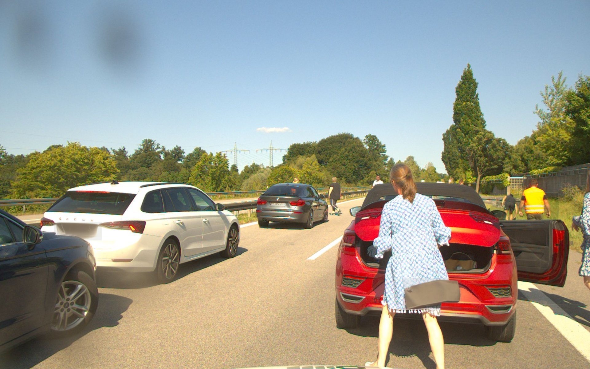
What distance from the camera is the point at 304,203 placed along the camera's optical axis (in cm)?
1630

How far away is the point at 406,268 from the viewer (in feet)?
12.7

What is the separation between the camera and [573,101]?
25647 mm

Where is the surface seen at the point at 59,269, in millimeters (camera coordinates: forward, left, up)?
(4391, 2126, -740)

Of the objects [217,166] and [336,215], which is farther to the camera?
[217,166]

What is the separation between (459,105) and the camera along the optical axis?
195 feet

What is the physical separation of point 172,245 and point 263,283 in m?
1.47

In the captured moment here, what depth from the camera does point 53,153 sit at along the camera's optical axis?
42.8 m

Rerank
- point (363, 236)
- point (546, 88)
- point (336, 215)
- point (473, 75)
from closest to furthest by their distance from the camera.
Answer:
1. point (363, 236)
2. point (336, 215)
3. point (546, 88)
4. point (473, 75)

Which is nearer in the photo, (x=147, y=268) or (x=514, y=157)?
(x=147, y=268)

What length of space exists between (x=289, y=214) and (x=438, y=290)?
40.3ft

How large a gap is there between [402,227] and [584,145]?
27.5 m

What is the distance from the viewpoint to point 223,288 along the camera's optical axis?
727 centimetres

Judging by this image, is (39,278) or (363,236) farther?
(363,236)

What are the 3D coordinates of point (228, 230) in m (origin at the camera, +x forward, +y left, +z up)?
(9.69, 1.39, -0.91)

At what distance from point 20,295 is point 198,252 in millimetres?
4557

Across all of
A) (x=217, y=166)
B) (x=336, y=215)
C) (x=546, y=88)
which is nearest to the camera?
(x=336, y=215)

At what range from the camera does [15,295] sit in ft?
12.6

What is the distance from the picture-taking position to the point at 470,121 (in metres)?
58.6

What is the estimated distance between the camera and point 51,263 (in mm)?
4413

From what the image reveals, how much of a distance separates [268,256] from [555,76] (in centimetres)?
3526

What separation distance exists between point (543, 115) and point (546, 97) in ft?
4.44

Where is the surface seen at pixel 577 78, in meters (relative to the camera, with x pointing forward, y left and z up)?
(25.73, -14.40, 5.09)
